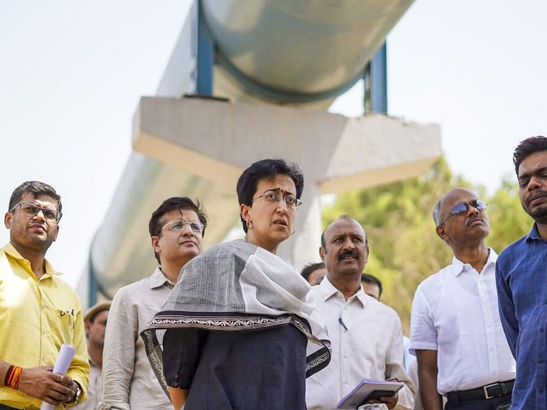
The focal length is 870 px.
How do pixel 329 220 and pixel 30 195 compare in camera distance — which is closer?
pixel 30 195

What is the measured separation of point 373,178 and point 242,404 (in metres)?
5.77

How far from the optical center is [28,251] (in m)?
4.09

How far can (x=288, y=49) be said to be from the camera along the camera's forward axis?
7.25m

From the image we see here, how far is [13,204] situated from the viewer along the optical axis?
163 inches

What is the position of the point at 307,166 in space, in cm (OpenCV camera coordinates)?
(32, -35, 802)

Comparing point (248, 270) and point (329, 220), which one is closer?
point (248, 270)

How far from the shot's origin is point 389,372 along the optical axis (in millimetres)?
4604

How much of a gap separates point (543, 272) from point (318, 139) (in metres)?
4.69

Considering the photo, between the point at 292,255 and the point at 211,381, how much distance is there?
15.8 ft

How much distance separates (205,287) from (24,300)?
119 cm

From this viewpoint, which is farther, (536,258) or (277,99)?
(277,99)

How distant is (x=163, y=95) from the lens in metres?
10.2

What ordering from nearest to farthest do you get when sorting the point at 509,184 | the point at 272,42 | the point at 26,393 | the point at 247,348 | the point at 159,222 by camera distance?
the point at 247,348, the point at 26,393, the point at 159,222, the point at 272,42, the point at 509,184

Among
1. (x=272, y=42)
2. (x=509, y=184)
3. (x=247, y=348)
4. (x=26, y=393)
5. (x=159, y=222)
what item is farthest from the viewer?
(x=509, y=184)

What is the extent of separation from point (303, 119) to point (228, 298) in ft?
16.8

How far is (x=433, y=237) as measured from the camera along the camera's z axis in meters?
25.7

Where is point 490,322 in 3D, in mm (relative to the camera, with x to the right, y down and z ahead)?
(1132, 615, 4556)

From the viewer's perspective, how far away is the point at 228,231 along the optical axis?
1307 centimetres

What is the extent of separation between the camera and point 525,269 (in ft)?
11.8

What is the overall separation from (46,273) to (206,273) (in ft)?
4.40

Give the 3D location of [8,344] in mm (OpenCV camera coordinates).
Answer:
(-1162, 611, 3793)

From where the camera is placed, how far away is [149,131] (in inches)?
300
